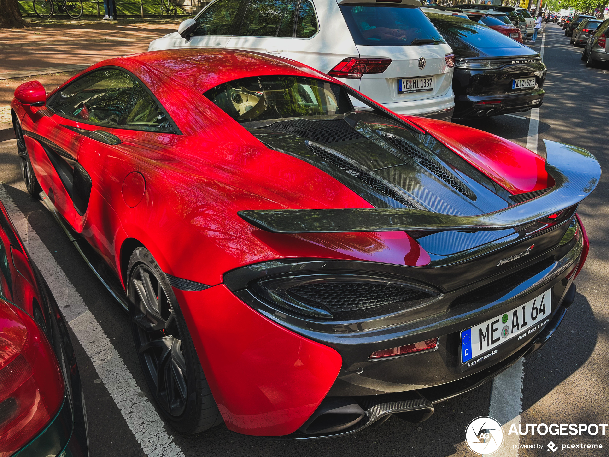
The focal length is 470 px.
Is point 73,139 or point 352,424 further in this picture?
point 73,139

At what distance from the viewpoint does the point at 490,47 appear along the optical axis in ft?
20.7

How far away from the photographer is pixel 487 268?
1.66m

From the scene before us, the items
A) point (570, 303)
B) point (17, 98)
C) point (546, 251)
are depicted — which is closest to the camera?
point (546, 251)

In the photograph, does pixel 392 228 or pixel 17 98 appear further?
pixel 17 98

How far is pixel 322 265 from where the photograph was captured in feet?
4.89

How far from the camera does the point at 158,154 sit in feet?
7.14

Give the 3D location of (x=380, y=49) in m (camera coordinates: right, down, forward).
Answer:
(0.76, -1.80, 4.71)

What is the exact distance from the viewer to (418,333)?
153 centimetres

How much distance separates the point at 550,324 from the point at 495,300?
62cm

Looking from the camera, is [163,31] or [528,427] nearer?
[528,427]

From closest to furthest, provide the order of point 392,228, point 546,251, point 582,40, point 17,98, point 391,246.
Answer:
point 392,228
point 391,246
point 546,251
point 17,98
point 582,40

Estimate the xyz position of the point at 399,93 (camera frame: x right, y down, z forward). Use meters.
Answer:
(0.98, -1.40, 4.88)

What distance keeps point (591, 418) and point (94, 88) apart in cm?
343

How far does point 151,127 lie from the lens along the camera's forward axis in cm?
245

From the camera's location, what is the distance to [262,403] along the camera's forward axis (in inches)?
60.9

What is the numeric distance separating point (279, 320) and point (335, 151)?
1.05m

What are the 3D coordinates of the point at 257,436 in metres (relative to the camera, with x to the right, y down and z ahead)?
(-0.16, 0.71, 1.62)

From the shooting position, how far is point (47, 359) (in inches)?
49.9

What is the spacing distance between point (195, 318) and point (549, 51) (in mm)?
25601

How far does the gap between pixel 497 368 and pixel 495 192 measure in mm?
781

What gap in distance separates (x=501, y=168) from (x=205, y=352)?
171 cm

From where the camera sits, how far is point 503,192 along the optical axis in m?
2.18
